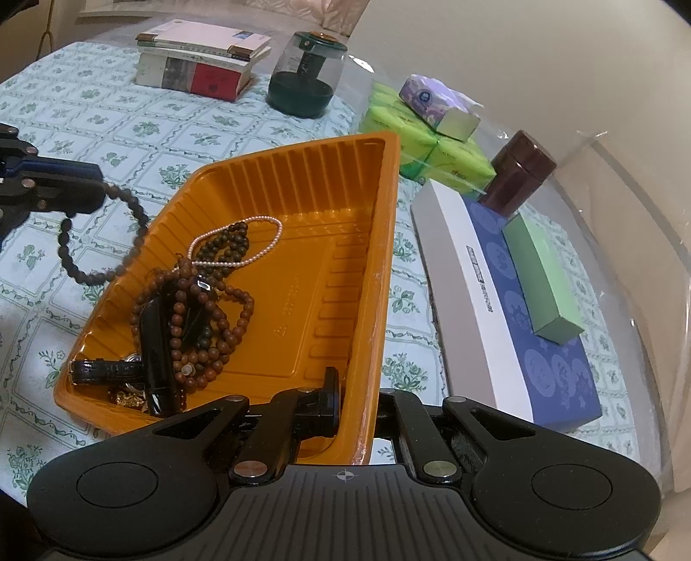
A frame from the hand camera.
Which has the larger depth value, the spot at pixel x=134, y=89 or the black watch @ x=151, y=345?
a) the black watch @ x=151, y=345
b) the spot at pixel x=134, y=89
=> b
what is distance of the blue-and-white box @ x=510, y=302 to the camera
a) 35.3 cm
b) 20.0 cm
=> a
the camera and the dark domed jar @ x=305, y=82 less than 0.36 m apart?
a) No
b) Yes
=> a
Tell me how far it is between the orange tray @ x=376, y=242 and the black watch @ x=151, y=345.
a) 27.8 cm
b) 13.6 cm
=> b
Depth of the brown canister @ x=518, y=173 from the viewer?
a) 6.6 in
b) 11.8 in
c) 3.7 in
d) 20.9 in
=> d
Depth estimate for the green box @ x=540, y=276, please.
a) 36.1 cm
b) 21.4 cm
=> a
